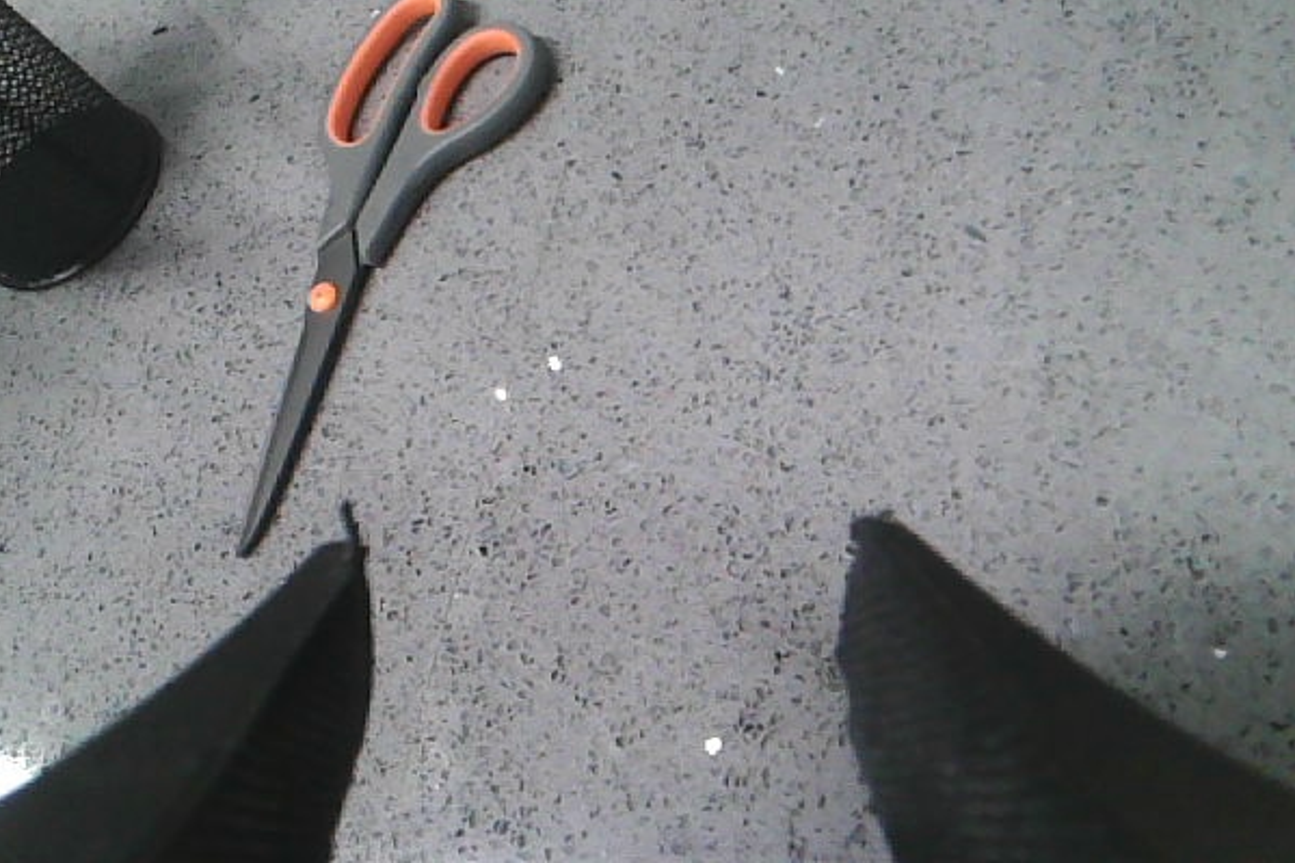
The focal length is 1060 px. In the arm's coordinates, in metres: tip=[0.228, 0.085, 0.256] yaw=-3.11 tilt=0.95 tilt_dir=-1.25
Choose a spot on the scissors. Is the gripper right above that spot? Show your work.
Scissors: at (385, 169)
Spot straight below the gripper: (863, 768)
Gap right in the picture ≈ -0.121 m
Gap up in the picture ≈ 0.186 m
Picture right, in the arm's axes = (cos(yaw), sin(yaw)) = (cos(-3.11), sin(-3.11)) = (-1.000, -0.032)
Picture up, in the arm's axes = (-sin(yaw), cos(yaw)) = (0.032, -1.000)
Move = gap right × picture right + gap up × picture up = -0.121 × (-1.000, -0.032) + 0.186 × (0.032, -1.000) = (0.127, -0.182) m
New position = tip + move = (0.228, 0.085) + (0.127, -0.182) = (0.355, -0.097) m
Distance to move = √(0.127² + (-0.182)²) = 0.222 m
Lined up (within 0.02 m)? 0.222 ≥ 0.02, so no
